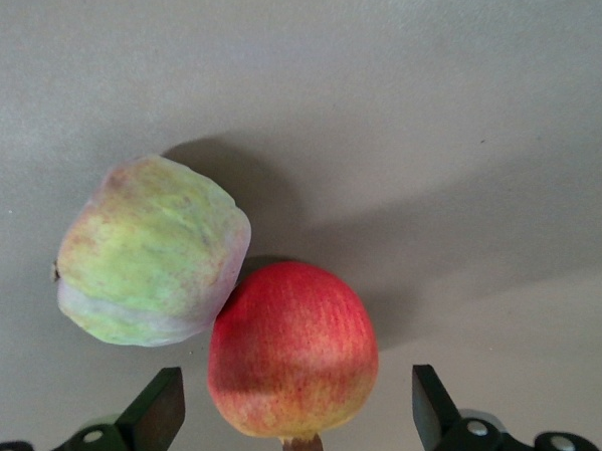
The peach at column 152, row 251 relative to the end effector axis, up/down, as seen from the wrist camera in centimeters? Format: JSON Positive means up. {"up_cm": 5.6}
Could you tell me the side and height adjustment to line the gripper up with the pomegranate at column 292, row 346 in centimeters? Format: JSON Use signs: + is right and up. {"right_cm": -0.1, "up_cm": 1.8}
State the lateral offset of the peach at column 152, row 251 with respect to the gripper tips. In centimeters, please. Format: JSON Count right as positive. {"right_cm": -5.0}
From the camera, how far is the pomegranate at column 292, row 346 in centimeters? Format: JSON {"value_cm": 14.9}
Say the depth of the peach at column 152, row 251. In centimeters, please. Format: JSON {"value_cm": 13.6}
